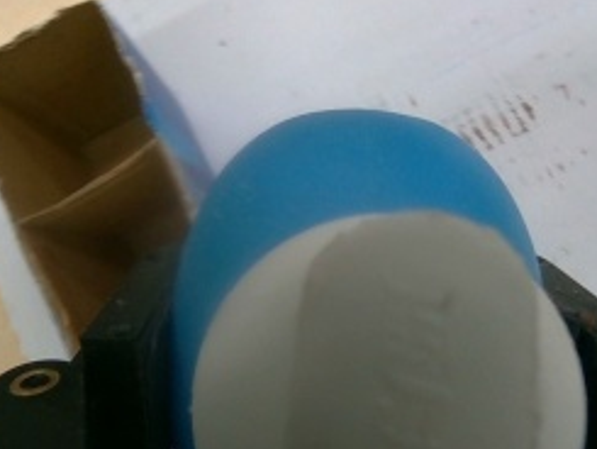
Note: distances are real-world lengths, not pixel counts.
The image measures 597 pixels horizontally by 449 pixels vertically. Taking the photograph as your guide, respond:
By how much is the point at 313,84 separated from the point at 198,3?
0.129 meters

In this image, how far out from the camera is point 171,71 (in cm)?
47.6

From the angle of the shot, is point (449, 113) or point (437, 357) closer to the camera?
point (437, 357)

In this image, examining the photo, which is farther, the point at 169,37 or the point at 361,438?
the point at 169,37

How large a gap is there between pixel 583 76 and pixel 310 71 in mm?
228

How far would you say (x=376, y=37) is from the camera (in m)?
0.464

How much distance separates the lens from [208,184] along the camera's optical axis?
1.298ft

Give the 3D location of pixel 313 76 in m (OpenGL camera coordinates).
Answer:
(0.012, 0.128, -0.465)

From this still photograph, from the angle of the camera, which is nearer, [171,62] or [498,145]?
[498,145]

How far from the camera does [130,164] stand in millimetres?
300

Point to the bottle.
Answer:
[342, 196]

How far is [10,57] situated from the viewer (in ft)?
1.050

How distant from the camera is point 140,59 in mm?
352

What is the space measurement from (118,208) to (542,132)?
0.343 meters

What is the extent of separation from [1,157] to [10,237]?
0.187 meters

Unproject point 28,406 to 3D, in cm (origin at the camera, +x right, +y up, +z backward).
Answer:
(-3.2, -2.2, -6.1)

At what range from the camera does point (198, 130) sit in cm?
46.7

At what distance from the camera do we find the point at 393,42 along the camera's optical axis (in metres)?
0.463
